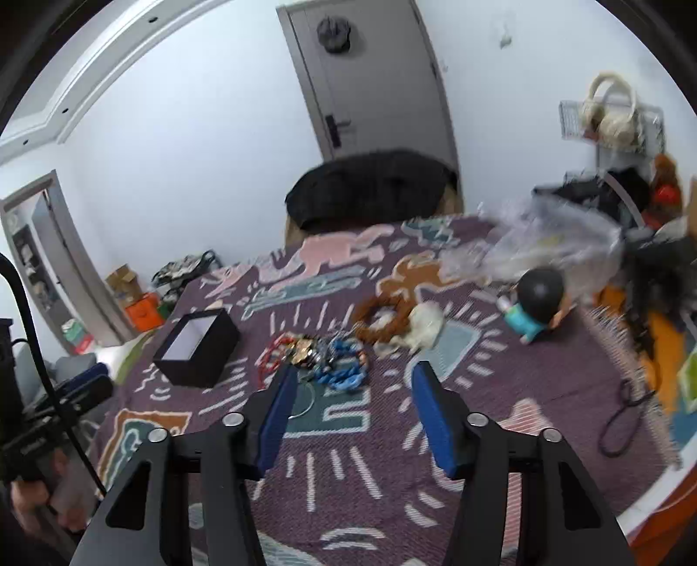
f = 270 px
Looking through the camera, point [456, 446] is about 7 cm away.
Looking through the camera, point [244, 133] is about 144 cm away.
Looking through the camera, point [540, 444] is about 6 cm away.
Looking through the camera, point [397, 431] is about 23 cm away.
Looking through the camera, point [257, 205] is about 174 cm away.
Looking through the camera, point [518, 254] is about 28 cm away.
